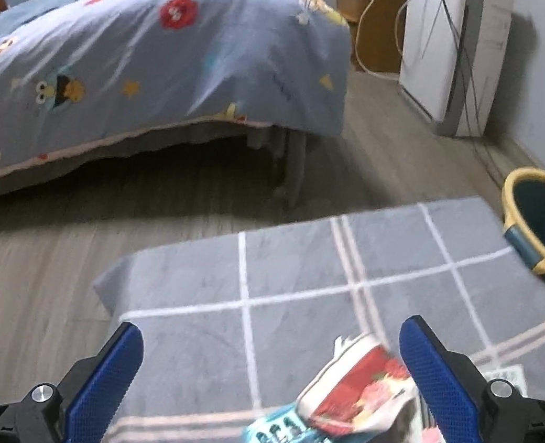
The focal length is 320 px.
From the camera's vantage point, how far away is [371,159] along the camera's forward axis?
35.58 inches

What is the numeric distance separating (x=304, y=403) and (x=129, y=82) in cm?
65.5

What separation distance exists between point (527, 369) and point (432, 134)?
3.125 ft

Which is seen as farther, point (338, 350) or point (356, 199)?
point (356, 199)

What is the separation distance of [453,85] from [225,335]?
1.029 m

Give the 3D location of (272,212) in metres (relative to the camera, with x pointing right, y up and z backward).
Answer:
(0.001, 0.021, -0.753)

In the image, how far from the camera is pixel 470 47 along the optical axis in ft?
2.527

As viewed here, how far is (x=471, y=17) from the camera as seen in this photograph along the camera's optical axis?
69.8 cm

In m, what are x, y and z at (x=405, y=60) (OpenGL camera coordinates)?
(0.546, 0.671, -1.132)

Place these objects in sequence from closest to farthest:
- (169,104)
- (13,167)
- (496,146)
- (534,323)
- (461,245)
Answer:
1. (534,323)
2. (461,245)
3. (169,104)
4. (13,167)
5. (496,146)

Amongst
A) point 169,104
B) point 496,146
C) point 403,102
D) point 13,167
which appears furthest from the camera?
point 403,102

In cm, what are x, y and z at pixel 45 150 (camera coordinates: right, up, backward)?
(-57.4, 18.5, -65.7)

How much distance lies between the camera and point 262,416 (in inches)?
9.55

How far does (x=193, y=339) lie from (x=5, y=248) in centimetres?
80.5

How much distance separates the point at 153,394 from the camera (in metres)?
0.252

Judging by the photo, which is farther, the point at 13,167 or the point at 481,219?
the point at 13,167

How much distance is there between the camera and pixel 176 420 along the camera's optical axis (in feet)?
0.776

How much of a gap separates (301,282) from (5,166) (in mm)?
870

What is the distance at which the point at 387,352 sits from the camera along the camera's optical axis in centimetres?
25.4

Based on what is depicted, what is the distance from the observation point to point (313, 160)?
0.900 metres

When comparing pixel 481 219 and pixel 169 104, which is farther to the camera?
pixel 169 104

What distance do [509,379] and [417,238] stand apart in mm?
209

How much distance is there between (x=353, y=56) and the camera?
1478mm
